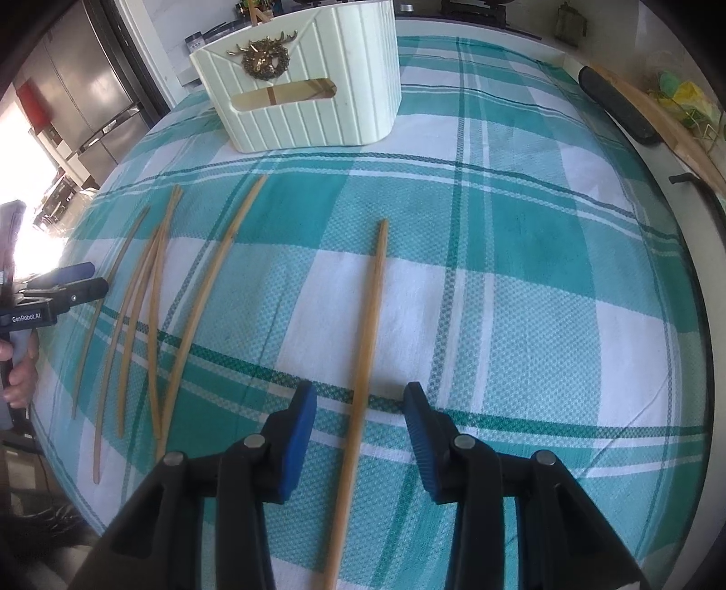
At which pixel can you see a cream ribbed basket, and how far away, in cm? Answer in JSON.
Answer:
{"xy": [313, 114], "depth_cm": 17.7}

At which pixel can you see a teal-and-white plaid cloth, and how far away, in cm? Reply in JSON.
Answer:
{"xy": [522, 282], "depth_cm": 13.7}

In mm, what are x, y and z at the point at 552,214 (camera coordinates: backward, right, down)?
(-152, 136, -70)

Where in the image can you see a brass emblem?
(264, 58)

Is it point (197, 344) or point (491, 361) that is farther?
point (197, 344)

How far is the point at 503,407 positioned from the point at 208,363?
15.9 centimetres

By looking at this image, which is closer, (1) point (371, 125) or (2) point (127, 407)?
(2) point (127, 407)

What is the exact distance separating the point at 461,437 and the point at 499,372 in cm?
5.8

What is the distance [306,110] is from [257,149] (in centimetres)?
7.2

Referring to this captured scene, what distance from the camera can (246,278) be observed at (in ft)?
0.54

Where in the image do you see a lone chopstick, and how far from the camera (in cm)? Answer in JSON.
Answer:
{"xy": [369, 345], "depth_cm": 13.6}

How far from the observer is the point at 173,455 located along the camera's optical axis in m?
0.06

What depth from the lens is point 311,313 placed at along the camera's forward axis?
0.15 m

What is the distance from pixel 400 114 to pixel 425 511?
0.30 metres

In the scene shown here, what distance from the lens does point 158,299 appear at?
16.7cm

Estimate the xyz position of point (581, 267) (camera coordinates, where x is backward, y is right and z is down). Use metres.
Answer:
(-0.134, 0.142, -0.029)

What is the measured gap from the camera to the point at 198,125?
0.30 m

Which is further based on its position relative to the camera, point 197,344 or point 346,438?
point 197,344

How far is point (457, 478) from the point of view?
0.06 meters

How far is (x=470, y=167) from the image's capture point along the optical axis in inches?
6.95

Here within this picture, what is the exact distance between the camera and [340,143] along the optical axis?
20.2 centimetres
